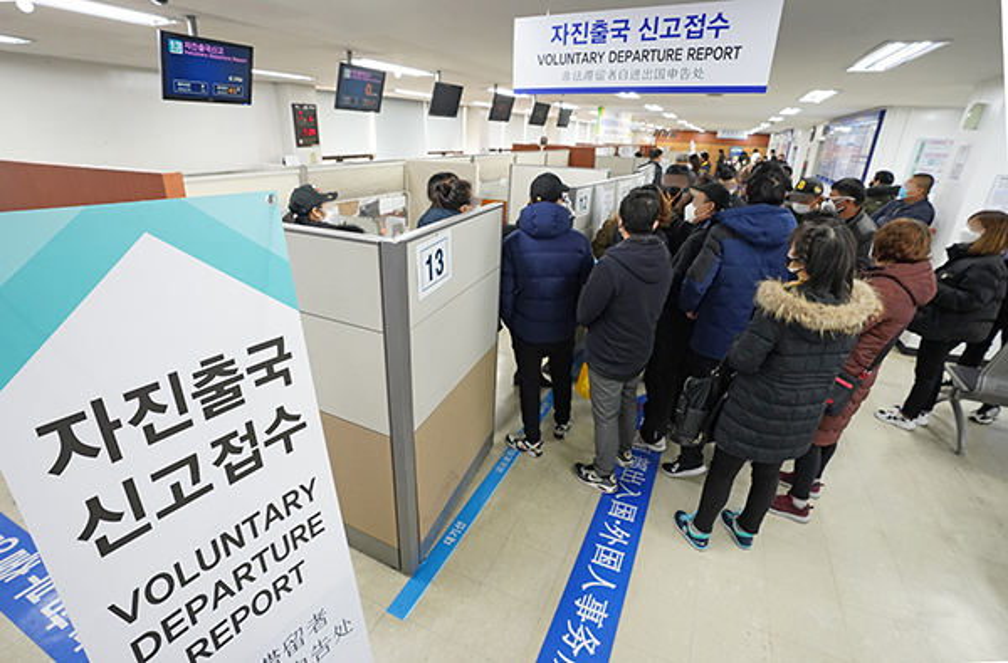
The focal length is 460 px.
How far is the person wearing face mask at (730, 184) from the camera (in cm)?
408.2
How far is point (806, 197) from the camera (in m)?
3.545
